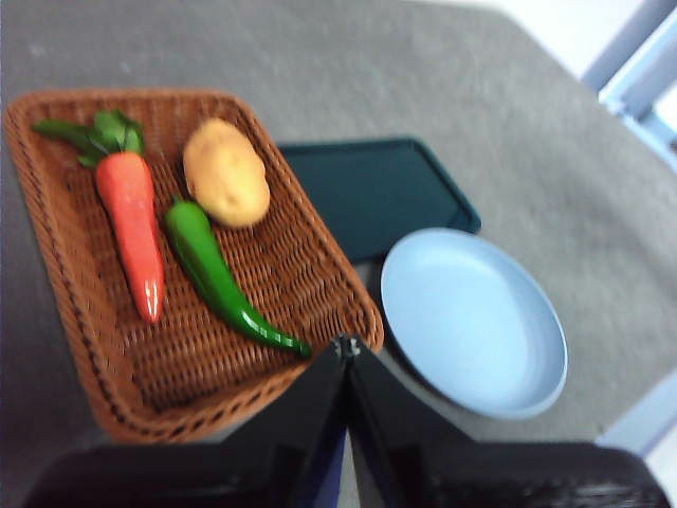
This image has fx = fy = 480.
### Locate any pepper with one point. It may not be in the frame, in which case answer "None".
column 217, row 277

### i need the depth for the spot at column 611, row 384
(in millimetres) Use a full sentence.
The depth of the spot at column 611, row 384 is 505 millimeters.

### Give me the range from the camera to the spot at column 323, row 210. (in millimetres) Use a full sentence.
The scene depth at the spot at column 323, row 210 is 491 millimeters.

